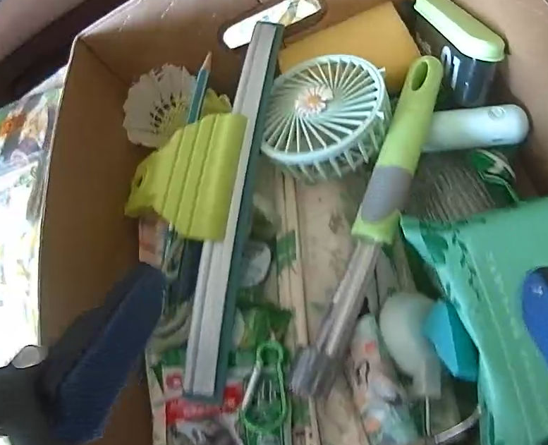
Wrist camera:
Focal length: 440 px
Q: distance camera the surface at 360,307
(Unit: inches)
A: 8.0 inches.
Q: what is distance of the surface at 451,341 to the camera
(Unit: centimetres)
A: 17.6 centimetres.
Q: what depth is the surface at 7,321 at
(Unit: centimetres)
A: 43.2 centimetres.
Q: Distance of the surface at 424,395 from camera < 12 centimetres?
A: No.
